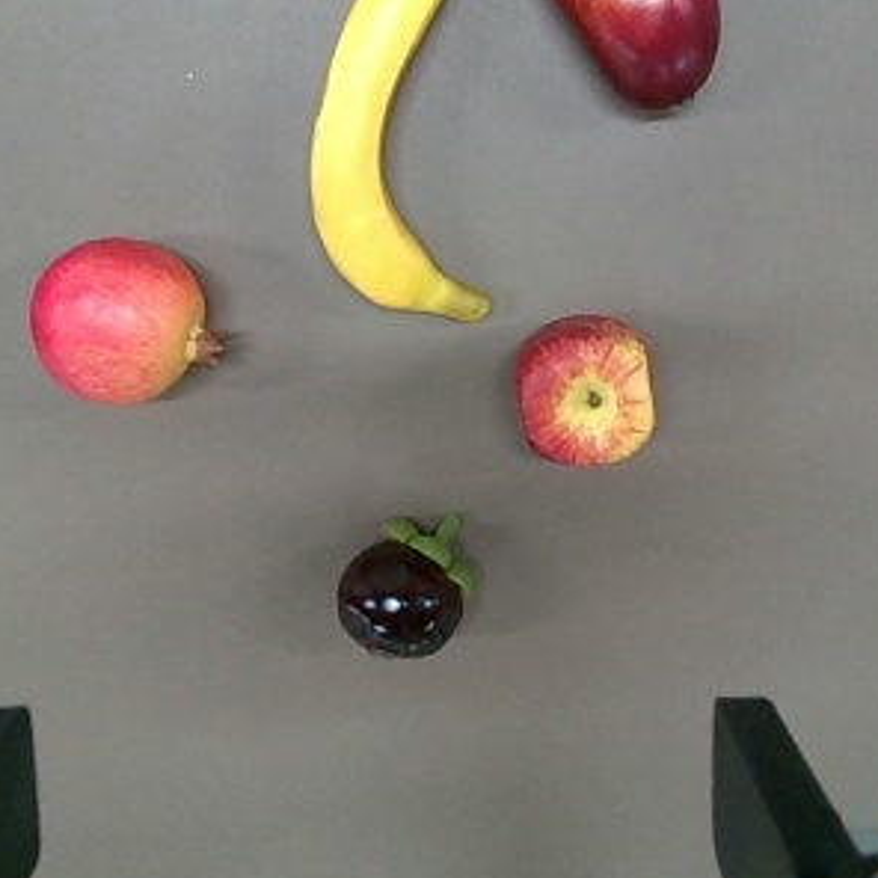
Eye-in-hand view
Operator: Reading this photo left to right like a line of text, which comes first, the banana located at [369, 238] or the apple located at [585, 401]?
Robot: The banana.
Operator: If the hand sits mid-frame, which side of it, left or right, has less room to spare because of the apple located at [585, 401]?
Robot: Right.
